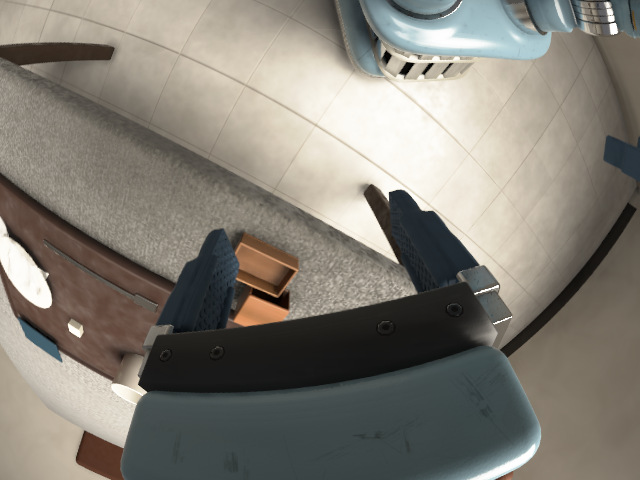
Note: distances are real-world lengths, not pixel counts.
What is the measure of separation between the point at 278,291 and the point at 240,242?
3.58 inches

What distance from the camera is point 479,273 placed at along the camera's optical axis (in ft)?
0.25

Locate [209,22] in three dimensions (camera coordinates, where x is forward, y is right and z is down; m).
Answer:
(0.677, -0.394, -0.775)

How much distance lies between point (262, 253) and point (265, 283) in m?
0.06

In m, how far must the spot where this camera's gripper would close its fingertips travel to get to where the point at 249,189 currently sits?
0.20

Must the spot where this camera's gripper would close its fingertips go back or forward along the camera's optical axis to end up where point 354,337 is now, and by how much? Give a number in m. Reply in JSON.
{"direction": "back", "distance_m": 0.094}

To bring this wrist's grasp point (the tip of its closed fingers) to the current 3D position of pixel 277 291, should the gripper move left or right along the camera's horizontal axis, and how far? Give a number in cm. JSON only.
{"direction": "left", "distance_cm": 5.1}

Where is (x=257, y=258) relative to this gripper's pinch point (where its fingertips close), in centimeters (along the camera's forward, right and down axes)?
(18.9, -7.5, 3.0)

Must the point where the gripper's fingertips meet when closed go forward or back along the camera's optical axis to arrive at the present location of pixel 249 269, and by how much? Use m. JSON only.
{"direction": "forward", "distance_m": 0.198}

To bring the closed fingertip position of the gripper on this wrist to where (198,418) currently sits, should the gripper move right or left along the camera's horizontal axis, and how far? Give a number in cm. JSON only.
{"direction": "left", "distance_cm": 2.0}

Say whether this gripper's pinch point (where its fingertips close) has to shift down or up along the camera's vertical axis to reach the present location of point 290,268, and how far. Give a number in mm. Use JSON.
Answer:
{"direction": "down", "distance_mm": 44}

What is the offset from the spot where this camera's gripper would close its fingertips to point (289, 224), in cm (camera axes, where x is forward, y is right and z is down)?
(17.6, -3.1, -1.3)

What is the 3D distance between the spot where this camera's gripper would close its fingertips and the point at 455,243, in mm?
84

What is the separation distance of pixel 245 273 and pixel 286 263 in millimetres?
65

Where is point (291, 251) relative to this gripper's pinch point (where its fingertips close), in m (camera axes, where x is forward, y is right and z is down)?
(0.194, -0.031, 0.021)

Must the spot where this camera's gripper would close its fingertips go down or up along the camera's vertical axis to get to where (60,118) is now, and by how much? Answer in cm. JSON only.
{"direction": "up", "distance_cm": 15.8}

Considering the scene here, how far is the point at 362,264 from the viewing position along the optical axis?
368mm

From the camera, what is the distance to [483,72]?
81.1 cm

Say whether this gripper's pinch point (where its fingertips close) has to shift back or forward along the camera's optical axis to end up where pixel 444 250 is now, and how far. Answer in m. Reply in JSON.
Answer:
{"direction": "back", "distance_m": 0.062}

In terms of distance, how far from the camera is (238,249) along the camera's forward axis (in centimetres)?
30.8
